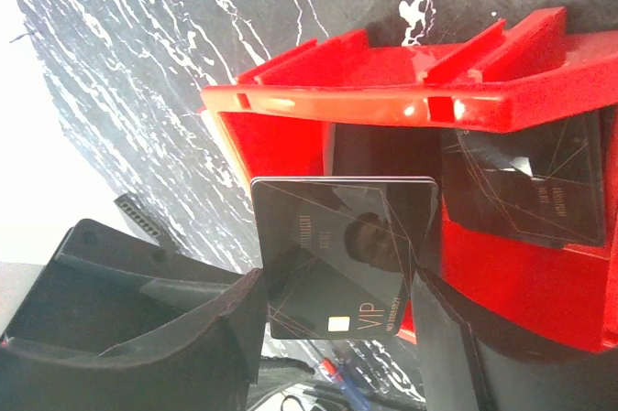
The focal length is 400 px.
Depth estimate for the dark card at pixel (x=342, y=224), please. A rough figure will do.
13 cm.
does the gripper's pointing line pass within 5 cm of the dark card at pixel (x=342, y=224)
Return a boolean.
True
